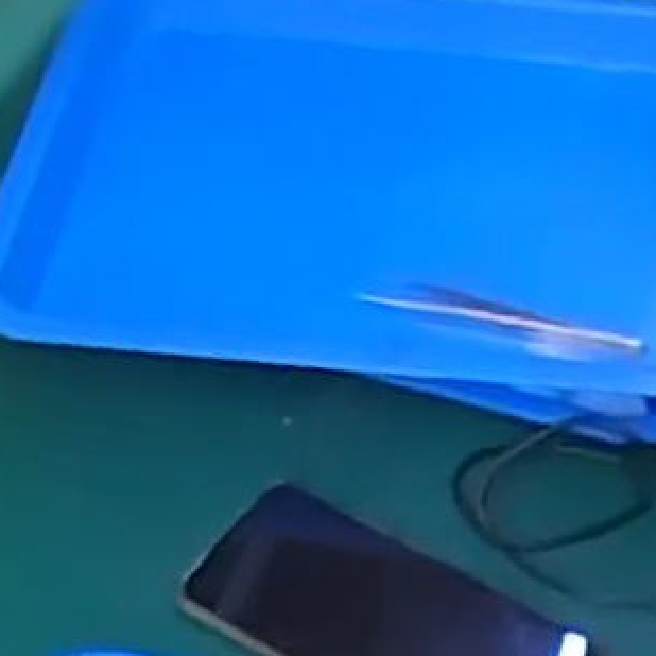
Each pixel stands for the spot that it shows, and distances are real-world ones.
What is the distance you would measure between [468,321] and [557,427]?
0.061m

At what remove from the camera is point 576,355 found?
0.679m

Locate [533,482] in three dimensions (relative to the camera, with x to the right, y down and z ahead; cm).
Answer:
(9.1, 6.8, 68.8)

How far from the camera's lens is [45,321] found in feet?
2.183

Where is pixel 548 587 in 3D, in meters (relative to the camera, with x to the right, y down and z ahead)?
(0.092, 0.108, 0.645)

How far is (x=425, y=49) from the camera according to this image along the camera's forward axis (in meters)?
0.796

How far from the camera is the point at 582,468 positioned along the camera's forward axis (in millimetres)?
690

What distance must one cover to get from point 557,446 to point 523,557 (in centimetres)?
5.5

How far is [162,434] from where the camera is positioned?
37.29 inches

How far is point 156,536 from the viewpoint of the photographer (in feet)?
3.079

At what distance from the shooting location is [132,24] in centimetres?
80.6

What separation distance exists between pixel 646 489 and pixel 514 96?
22.2 centimetres

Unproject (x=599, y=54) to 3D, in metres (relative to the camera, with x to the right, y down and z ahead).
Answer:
(0.137, -0.138, 0.790)

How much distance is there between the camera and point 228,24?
79.6 centimetres

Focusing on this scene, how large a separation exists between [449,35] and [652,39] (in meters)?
0.103

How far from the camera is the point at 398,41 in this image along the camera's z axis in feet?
2.610

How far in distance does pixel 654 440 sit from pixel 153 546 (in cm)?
36.4

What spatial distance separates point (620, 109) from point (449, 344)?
0.187 metres
